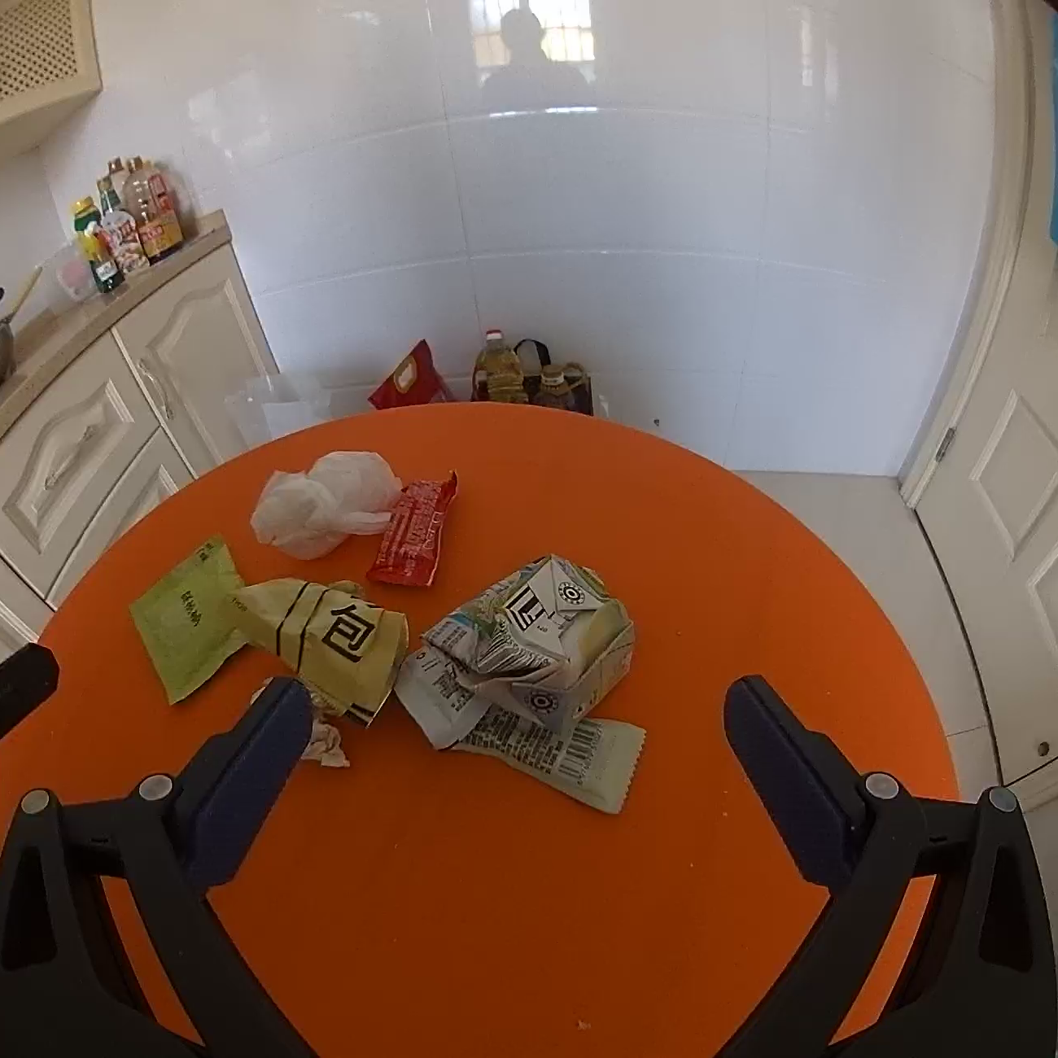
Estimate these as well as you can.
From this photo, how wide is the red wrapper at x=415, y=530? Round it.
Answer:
1 in
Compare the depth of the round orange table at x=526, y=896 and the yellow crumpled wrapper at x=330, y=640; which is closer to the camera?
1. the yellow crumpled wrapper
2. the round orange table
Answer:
2
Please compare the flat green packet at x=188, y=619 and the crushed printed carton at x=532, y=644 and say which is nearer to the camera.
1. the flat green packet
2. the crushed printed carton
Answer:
2
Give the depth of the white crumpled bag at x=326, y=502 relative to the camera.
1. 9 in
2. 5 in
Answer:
1
